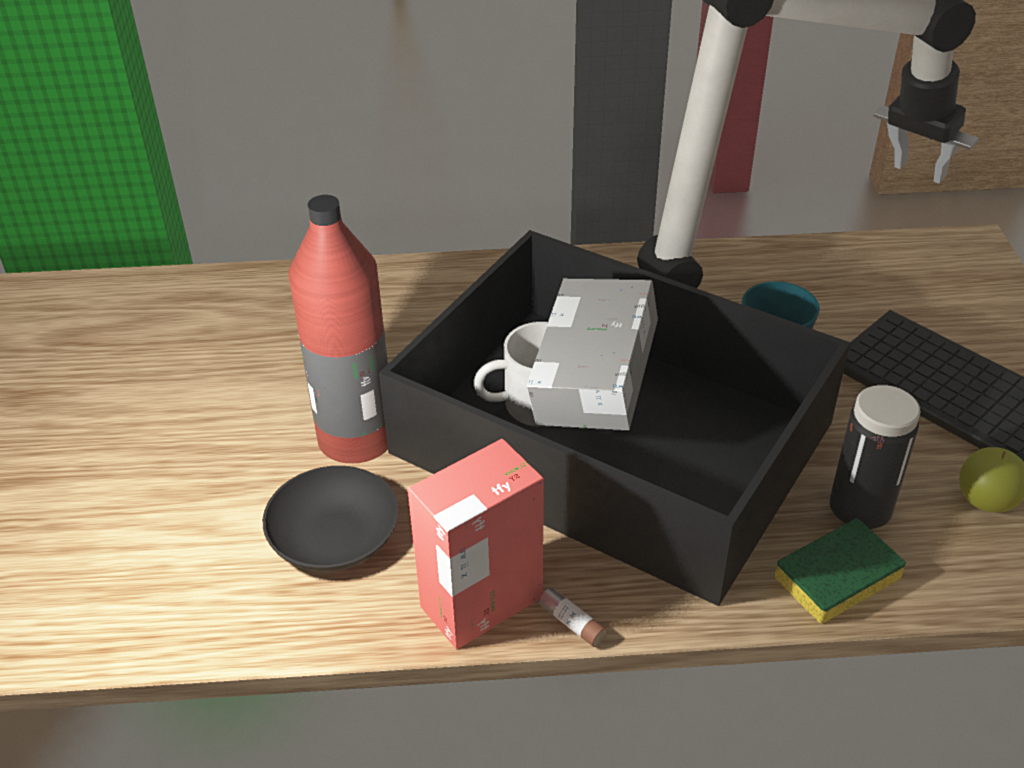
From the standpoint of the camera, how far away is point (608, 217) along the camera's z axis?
2.886 m

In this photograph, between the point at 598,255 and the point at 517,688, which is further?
the point at 517,688

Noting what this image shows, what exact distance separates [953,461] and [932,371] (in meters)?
0.130

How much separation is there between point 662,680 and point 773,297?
1014mm

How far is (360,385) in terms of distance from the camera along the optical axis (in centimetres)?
124.3

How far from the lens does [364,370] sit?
1.233 meters

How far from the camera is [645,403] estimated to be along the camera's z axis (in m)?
1.376

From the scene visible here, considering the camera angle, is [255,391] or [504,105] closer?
[255,391]

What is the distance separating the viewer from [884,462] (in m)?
1.162

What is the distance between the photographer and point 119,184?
7.372 feet

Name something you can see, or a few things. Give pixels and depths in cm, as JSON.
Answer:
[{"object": "keyboard", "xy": [942, 381], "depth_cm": 137.6}, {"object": "bowl", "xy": [330, 518], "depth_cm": 125.1}]

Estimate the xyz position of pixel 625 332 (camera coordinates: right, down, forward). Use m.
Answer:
(0.117, -0.053, 1.231)

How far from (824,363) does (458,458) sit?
1.343ft

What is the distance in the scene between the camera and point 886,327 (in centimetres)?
144.9

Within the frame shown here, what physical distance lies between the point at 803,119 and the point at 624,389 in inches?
107.94

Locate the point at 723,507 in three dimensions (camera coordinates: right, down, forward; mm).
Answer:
(222, 130, 1257)

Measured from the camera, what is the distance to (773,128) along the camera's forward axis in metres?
3.641

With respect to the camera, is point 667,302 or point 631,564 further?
point 667,302
